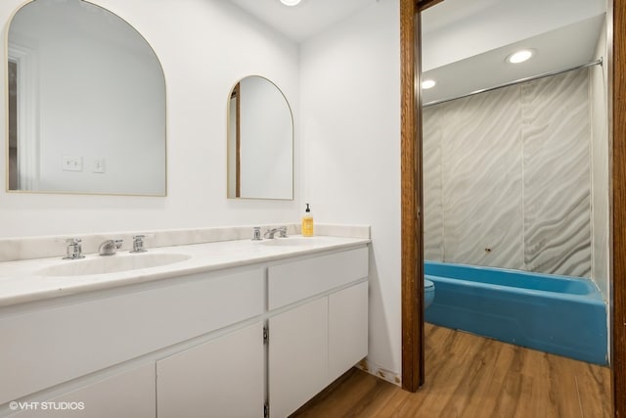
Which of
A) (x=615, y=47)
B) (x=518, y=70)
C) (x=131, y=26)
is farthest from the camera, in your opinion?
(x=518, y=70)

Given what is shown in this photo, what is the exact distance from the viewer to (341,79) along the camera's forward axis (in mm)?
1821

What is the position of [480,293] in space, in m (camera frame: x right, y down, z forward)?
(1.30, 0.65, 2.10)

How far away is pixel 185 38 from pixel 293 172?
39.5 inches

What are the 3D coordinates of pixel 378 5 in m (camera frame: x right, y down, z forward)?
(0.40, -1.24, 1.65)

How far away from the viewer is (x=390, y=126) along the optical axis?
1.60 metres

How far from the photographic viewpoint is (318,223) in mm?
1944

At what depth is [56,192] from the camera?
3.53 feet

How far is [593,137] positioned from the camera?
2.15 metres

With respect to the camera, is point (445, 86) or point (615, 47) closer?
point (615, 47)

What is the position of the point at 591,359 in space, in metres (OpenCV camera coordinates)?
(1.75, 0.95, 1.71)

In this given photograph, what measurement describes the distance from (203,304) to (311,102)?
5.26ft

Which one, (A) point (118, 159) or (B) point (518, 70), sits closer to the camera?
(A) point (118, 159)

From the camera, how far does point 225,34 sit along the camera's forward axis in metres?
1.60

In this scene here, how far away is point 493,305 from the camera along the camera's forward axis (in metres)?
2.05

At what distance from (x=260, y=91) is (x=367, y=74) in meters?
0.70

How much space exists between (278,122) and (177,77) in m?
0.71

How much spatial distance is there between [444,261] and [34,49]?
3458 millimetres

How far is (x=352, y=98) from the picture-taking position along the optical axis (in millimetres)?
1768

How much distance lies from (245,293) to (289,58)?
5.69 ft

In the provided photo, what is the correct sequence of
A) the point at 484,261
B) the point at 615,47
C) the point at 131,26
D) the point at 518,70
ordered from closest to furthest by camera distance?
the point at 615,47 → the point at 131,26 → the point at 518,70 → the point at 484,261

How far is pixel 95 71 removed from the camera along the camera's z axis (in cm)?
118

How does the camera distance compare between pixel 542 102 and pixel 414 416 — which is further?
pixel 542 102
